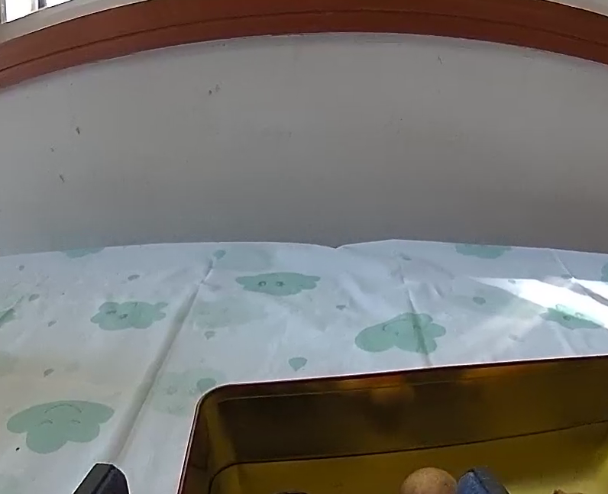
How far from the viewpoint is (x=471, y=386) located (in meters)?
0.195

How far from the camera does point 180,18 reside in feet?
1.670

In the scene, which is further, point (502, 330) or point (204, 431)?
point (502, 330)

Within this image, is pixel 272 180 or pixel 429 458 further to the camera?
pixel 272 180

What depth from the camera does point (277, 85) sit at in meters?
0.538

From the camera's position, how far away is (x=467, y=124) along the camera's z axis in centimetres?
53.1

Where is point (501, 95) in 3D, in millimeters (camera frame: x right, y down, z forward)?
(234, -191, 514)

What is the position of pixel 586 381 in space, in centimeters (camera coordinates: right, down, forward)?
(14.2, 6.0, 19.8)

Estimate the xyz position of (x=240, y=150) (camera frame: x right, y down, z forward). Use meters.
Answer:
(-0.077, -0.121, 0.568)

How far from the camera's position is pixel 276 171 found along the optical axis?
57.3 cm

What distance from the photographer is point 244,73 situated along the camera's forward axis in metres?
0.536

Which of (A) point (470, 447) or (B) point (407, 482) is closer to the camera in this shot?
(B) point (407, 482)

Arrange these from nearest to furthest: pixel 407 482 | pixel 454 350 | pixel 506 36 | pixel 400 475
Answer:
pixel 407 482 → pixel 400 475 → pixel 454 350 → pixel 506 36

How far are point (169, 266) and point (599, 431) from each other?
0.371 metres

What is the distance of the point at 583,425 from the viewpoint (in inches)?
8.16

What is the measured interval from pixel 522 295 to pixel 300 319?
0.188m

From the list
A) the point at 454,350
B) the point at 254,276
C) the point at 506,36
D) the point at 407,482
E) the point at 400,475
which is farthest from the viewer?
the point at 506,36

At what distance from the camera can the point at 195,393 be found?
0.255 metres

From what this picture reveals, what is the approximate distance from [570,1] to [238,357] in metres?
0.659

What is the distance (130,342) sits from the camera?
308 mm

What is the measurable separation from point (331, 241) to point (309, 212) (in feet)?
0.150

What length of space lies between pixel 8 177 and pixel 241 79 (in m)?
0.376

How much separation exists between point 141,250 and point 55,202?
0.246m
